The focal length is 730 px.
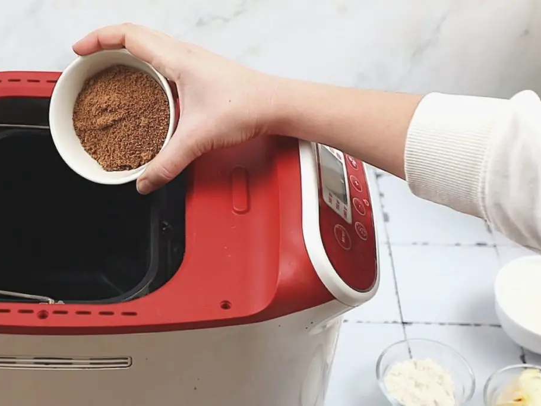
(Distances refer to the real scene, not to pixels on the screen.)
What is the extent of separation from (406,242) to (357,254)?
2.01 ft

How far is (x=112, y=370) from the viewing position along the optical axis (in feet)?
1.80

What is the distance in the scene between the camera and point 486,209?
530 millimetres

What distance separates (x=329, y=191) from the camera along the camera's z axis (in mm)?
598

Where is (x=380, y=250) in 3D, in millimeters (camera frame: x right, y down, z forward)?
(176, 76, 1164)

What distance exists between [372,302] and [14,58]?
24.7 inches

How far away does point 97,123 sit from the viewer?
0.60m

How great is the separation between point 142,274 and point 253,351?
167mm

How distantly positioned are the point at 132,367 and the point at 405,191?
789 mm

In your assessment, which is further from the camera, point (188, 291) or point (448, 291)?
point (448, 291)

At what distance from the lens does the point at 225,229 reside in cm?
57

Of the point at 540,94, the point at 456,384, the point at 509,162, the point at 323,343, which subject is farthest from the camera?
the point at 540,94

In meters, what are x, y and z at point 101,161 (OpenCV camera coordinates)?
(-0.14, -0.03, 0.60)

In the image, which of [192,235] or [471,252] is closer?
[192,235]

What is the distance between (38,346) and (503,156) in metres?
0.36

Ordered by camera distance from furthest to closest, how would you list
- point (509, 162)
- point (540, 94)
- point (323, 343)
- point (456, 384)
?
point (540, 94) > point (456, 384) > point (323, 343) > point (509, 162)

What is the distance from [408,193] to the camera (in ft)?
4.09

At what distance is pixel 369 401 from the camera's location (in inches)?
40.4

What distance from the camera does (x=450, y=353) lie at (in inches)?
40.9

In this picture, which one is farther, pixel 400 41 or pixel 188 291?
pixel 400 41

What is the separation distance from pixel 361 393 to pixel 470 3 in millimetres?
577

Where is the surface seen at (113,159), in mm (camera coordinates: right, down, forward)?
(-130, -36, 599)

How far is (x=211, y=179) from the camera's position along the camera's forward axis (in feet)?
1.99
